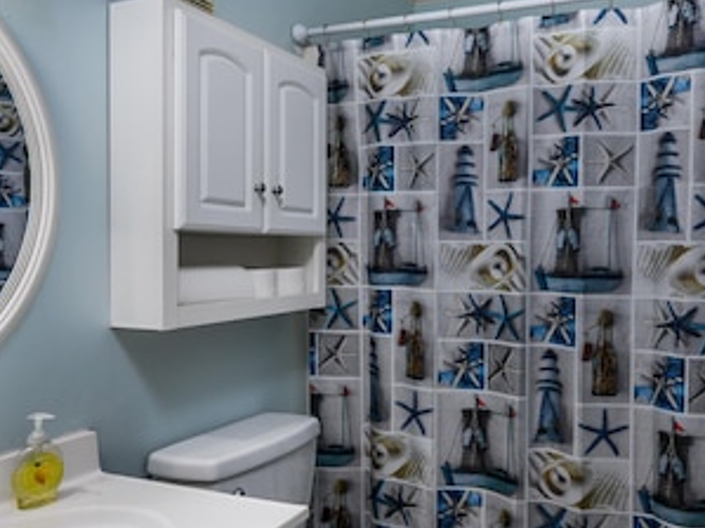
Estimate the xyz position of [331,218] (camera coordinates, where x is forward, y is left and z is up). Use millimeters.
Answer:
(1963, 47, 148)

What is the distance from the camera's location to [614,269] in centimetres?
151

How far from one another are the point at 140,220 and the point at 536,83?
107 cm

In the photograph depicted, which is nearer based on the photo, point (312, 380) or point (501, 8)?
point (501, 8)

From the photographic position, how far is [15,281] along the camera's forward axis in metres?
1.33

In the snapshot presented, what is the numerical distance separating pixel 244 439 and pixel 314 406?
402 mm

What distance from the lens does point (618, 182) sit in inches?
59.4

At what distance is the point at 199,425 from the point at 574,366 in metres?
1.02

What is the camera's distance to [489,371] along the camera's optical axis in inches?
67.0

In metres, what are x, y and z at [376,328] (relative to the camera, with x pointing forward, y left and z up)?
(1.90, -0.09, -0.20)

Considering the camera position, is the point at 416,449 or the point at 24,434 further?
the point at 416,449

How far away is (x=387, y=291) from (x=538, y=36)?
2.87ft

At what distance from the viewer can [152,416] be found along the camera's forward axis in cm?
159

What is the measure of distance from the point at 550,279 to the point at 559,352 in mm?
207

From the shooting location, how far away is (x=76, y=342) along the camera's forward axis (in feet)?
4.72

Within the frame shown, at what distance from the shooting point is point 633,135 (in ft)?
4.87

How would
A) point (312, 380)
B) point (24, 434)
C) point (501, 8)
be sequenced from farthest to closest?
point (312, 380) → point (501, 8) → point (24, 434)

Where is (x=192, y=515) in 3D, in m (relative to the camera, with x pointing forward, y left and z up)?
(1.19, 0.27, -0.46)

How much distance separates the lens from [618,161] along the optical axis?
59.4 inches

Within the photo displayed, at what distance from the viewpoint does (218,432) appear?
5.58 ft

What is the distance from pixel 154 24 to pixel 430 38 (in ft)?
2.54

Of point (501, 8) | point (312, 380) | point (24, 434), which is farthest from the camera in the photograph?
point (312, 380)

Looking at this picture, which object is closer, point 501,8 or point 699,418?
point 699,418
